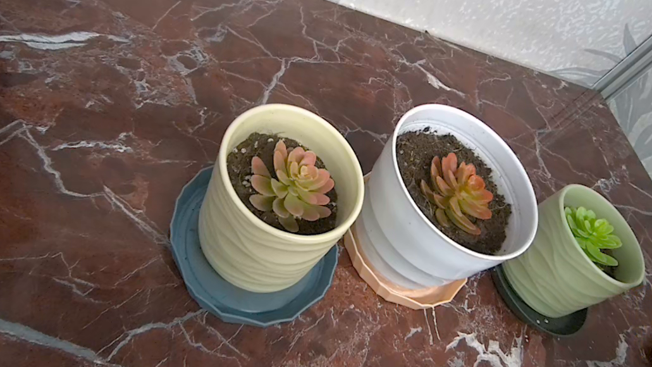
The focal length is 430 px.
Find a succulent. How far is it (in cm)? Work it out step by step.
Location: (458, 193)
Opposite edges: (430, 178), (490, 214)
Size in the image = √((490 - 430)² + (214 - 178)²) = 70 px
Physical size ≈ 5.8 cm
Depth = focal length × physical size / size in the image = 430 × 5.8 / 70 = 35.6 cm
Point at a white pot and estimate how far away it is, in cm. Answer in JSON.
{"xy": [412, 254], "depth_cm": 31.6}
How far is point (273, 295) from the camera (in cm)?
32.7
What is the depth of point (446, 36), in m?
0.716
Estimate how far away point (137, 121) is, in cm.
37.1
